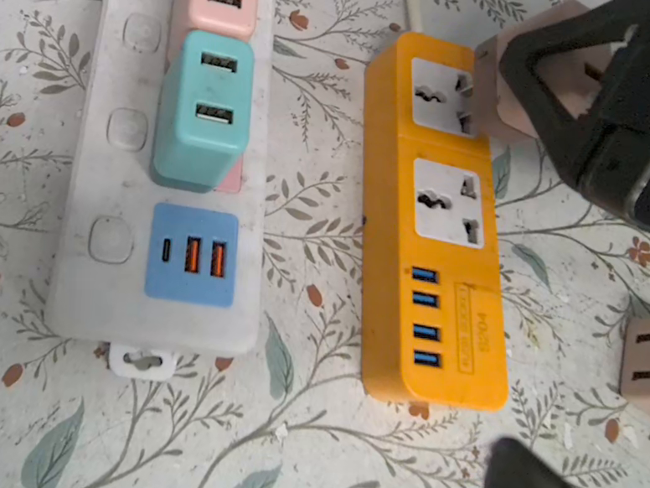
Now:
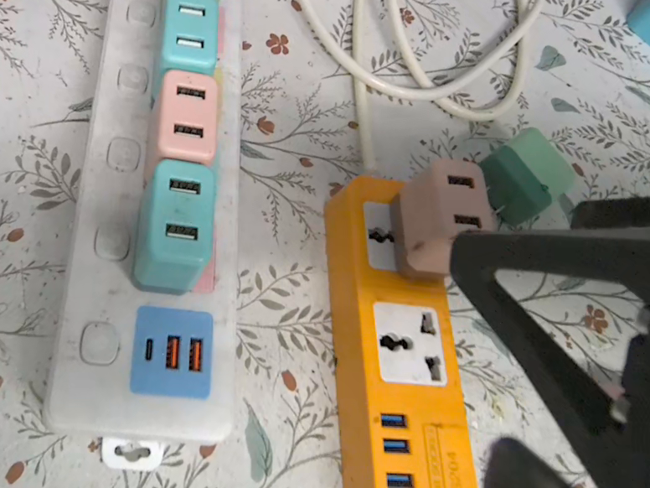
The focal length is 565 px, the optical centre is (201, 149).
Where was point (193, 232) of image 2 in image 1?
[227, 115]
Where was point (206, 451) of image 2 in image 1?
[222, 364]
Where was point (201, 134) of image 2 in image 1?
[238, 5]
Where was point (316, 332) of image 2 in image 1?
[345, 247]
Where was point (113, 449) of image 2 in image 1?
[121, 356]
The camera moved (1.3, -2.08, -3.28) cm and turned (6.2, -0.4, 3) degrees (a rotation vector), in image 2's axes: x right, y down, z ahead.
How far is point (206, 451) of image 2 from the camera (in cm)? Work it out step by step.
In image 1: (222, 364)
Lens distortion: small, but non-square pixels can throw off triangulation
Depth ≈ 25.5 cm
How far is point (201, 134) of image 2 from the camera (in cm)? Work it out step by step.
In image 1: (238, 5)
Lens distortion: small, but non-square pixels can throw off triangulation
Depth ≈ 24.0 cm
